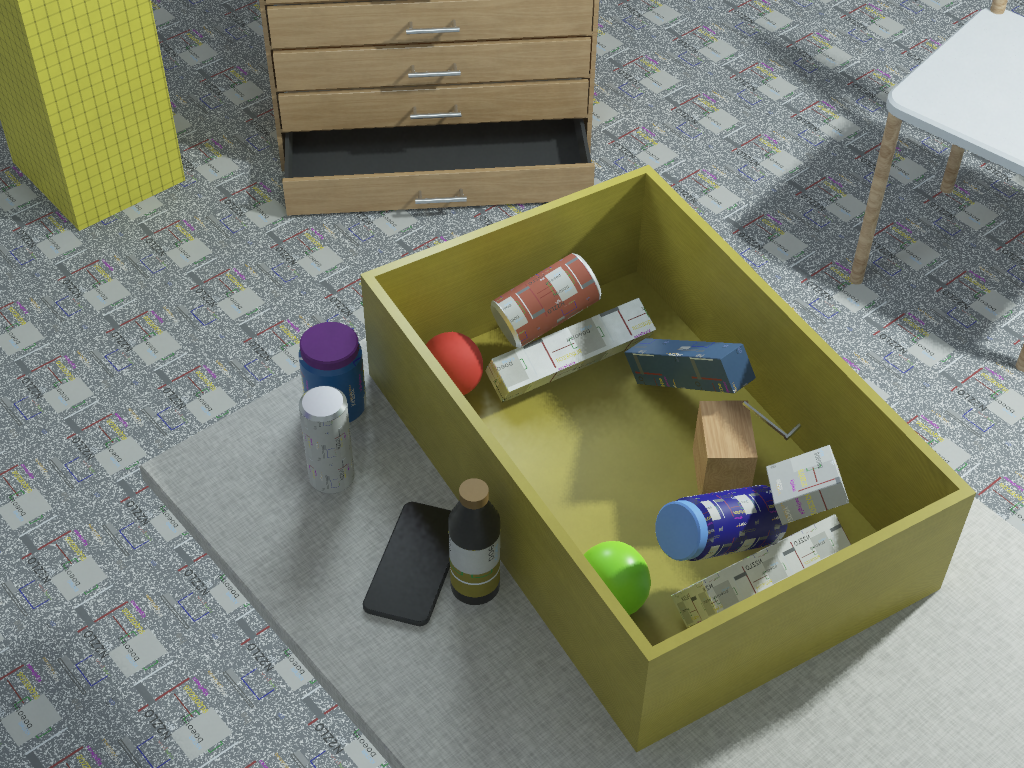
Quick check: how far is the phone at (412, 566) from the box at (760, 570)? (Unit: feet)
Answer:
1.3ft
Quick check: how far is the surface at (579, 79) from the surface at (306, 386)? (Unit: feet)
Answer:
5.5ft
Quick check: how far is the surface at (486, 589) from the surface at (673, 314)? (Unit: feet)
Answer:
1.6ft
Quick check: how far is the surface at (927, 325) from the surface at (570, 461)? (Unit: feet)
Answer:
5.0ft
